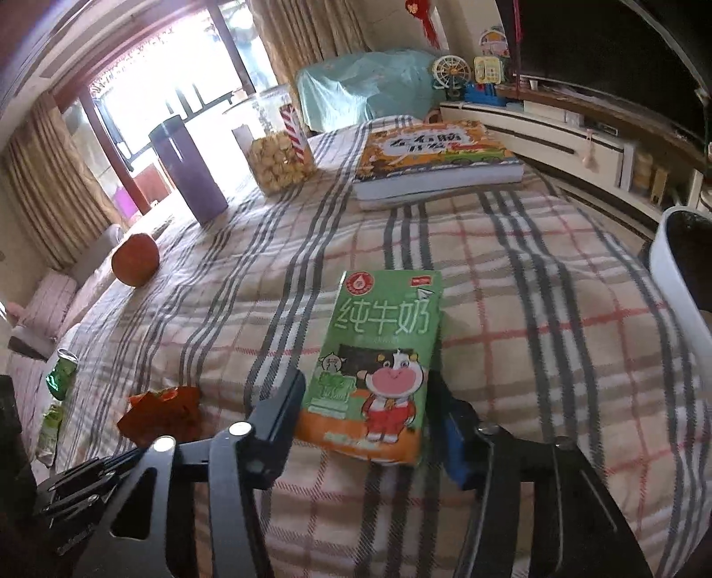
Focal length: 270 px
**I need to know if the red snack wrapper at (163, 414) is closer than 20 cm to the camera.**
yes

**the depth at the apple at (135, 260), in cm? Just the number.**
31.7

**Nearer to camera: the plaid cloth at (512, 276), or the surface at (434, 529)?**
surface at (434, 529)

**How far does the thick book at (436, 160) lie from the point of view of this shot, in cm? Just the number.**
22.5

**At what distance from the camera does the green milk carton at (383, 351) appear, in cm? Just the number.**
10.3

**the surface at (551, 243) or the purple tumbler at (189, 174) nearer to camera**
surface at (551, 243)

